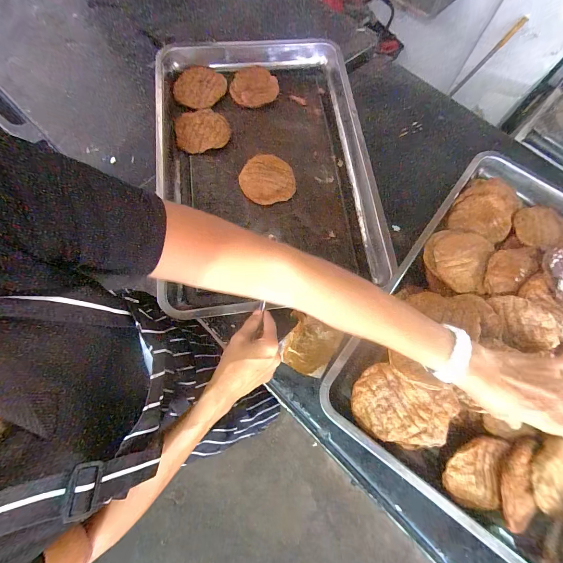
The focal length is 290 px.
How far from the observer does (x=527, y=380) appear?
0.290m

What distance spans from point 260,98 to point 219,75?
0.307 feet

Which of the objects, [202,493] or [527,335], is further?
[202,493]

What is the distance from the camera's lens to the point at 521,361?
0.303 meters

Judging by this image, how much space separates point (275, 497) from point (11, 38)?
167.0 cm

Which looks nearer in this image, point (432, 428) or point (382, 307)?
point (382, 307)

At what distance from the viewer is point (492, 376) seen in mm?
287

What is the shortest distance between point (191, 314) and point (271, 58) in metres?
0.592

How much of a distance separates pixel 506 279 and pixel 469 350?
244mm

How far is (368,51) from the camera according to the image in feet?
2.360

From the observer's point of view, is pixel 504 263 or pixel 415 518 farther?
pixel 504 263

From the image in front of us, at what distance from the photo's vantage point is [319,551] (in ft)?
3.627

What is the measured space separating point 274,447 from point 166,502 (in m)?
0.438

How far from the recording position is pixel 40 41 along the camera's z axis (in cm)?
75.3

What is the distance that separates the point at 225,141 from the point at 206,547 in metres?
1.373

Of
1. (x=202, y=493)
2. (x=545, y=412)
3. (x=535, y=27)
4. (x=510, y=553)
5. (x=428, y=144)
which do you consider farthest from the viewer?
(x=535, y=27)

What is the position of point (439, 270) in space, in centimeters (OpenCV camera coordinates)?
(26.1, -1.9, 47.8)

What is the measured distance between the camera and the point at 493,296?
454 mm

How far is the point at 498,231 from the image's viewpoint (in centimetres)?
52.3

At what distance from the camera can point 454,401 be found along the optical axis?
399mm

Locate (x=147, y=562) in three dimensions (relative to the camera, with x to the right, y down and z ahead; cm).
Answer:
(-47.9, 100.7, 104.0)

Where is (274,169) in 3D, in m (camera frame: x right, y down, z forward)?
(-0.014, -0.212, 0.548)

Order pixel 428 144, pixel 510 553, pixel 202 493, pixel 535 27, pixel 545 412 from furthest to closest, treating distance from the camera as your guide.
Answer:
pixel 535 27 → pixel 202 493 → pixel 428 144 → pixel 510 553 → pixel 545 412
